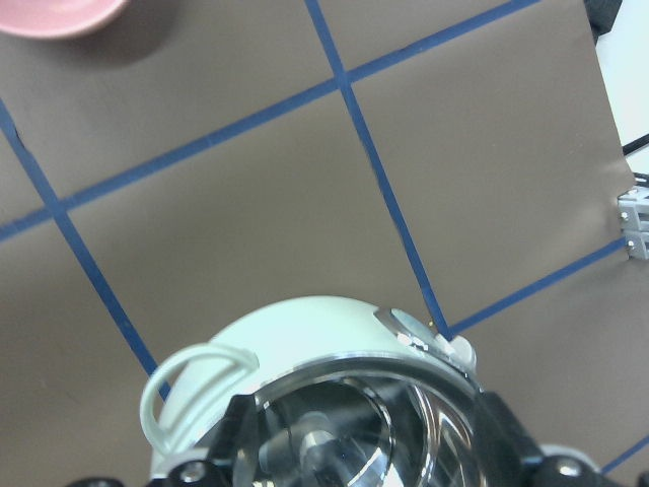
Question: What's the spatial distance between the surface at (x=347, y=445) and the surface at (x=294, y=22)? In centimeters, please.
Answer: 33.8 centimeters.

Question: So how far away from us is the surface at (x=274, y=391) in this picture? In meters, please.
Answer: 0.257 meters.

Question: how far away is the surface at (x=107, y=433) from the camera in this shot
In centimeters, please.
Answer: 37.6 centimeters.

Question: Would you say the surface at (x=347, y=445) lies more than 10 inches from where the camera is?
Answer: Yes.

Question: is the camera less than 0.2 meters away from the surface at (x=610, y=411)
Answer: No.

